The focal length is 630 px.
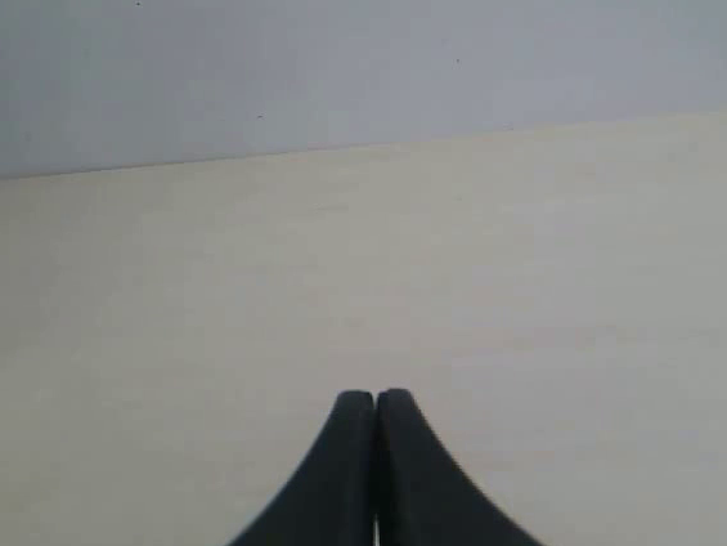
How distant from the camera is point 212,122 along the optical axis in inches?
26.04

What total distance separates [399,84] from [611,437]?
424 millimetres

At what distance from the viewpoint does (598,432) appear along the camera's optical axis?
335mm

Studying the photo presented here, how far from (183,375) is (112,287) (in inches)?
5.05

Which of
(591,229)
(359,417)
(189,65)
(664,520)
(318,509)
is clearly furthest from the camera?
(189,65)

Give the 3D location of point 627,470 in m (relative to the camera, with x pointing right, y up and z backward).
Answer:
(0.129, -0.097, -0.315)

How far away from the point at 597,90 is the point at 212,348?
470mm

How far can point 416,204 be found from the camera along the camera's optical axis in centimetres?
55.8

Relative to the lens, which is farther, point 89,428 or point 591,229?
point 591,229

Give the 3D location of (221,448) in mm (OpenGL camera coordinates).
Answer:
(-77, -96, -351)

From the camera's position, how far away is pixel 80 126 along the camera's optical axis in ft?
2.170

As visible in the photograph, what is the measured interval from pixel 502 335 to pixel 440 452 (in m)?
0.320

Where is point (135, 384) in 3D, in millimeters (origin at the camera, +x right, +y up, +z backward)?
(-141, -69, -398)

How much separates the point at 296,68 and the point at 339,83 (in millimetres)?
44

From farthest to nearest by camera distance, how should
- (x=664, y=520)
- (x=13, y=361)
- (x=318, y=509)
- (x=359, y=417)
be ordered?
(x=13, y=361), (x=664, y=520), (x=359, y=417), (x=318, y=509)

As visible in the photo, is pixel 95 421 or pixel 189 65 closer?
pixel 95 421

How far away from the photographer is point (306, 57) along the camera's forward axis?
0.623m

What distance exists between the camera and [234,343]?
0.422 metres

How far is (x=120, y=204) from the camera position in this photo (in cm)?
60.9

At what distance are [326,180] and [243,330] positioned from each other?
0.743 ft

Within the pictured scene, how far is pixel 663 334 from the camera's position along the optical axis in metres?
0.391

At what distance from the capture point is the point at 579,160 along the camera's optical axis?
0.595 metres

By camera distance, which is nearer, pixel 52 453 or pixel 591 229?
pixel 52 453
